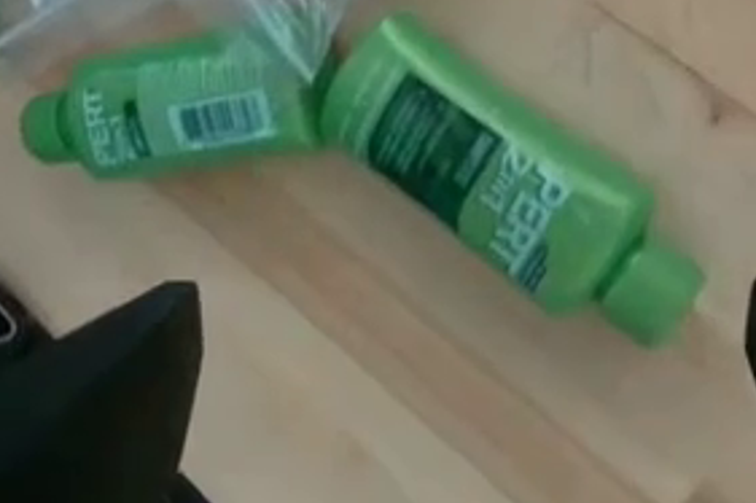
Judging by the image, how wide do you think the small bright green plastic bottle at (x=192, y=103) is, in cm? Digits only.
3.5

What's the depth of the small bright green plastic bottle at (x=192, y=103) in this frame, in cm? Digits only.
23.2

